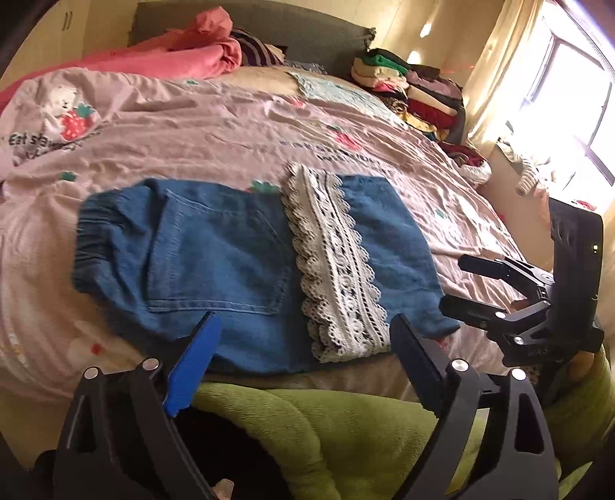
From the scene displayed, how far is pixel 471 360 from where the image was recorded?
0.219m

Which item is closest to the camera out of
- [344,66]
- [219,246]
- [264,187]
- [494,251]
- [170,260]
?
[170,260]

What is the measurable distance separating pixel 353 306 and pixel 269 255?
0.082 m

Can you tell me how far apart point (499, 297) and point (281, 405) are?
37.6cm

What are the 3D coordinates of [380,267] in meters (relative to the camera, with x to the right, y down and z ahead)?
(0.074, 0.015, 0.224)

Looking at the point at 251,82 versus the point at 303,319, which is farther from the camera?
the point at 251,82

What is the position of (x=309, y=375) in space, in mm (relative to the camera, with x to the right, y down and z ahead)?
(3, 97, 170)

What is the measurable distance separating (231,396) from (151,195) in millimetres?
158

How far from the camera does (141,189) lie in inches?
5.94

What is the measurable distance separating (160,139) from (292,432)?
386 mm

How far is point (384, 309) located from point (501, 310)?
0.106m

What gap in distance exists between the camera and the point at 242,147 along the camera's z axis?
1.034ft

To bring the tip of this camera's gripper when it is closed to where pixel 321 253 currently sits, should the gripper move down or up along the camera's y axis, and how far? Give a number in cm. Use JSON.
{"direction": "up", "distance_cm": 3.4}

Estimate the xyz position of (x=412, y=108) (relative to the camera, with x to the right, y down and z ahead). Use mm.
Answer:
(841, -1141, 1472)

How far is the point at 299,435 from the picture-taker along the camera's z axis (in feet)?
0.328

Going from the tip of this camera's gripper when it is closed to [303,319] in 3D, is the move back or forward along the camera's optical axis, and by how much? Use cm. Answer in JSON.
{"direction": "forward", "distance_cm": 5.1}

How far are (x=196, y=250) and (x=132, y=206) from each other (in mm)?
63

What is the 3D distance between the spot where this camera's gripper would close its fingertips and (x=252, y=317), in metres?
0.049

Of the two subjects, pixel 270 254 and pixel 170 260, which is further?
pixel 270 254

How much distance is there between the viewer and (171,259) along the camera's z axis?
0.148m

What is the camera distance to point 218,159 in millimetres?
287

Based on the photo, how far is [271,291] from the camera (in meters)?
0.181

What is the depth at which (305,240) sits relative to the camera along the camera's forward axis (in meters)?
0.203

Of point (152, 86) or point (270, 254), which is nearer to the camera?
point (270, 254)

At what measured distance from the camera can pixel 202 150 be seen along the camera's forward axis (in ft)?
0.946

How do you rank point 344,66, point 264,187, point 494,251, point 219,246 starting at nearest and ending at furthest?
point 219,246
point 264,187
point 494,251
point 344,66

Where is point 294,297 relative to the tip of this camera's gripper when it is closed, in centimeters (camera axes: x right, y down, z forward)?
(-0.9, 0.1, 5.6)
